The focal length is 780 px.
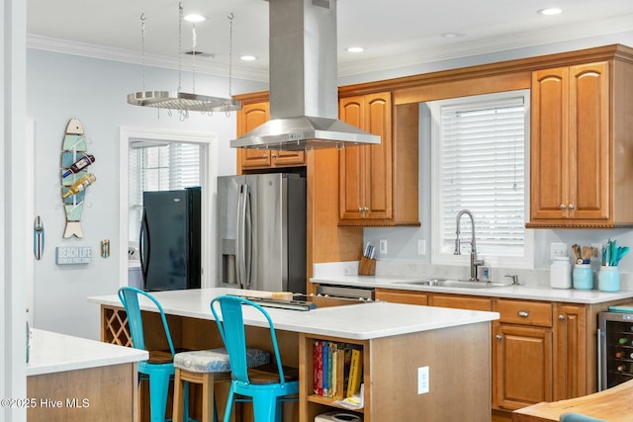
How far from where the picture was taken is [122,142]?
20.1 ft

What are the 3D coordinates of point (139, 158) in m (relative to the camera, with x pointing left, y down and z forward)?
(2.07, -0.61, 9.12)

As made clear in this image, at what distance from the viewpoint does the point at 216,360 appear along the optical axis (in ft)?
12.3

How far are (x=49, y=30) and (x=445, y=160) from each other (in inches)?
121

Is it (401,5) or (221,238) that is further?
(221,238)

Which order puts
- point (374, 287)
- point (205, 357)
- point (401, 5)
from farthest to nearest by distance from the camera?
point (374, 287) → point (401, 5) → point (205, 357)

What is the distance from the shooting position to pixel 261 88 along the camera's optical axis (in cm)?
715

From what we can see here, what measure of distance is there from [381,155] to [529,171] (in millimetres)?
1205

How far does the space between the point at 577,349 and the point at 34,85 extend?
4131 millimetres

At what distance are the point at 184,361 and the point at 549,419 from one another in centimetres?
215

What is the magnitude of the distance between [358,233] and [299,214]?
65 cm

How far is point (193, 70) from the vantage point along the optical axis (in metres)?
6.58

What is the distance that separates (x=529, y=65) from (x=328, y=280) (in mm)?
2170

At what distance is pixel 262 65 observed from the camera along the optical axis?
267 inches

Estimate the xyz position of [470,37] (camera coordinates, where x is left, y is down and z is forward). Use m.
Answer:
(-1.11, -1.26, 5.64)

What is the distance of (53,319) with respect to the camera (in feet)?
18.9

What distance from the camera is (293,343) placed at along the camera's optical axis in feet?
13.3

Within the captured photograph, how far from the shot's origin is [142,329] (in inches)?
173

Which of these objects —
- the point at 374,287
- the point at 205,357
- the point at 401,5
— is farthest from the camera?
the point at 374,287

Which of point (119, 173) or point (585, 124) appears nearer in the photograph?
point (585, 124)

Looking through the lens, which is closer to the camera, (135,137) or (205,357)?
(205,357)

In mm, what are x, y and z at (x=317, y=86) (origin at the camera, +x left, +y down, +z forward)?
(-9, -737, 4609)

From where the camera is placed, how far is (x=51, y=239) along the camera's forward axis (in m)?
5.75
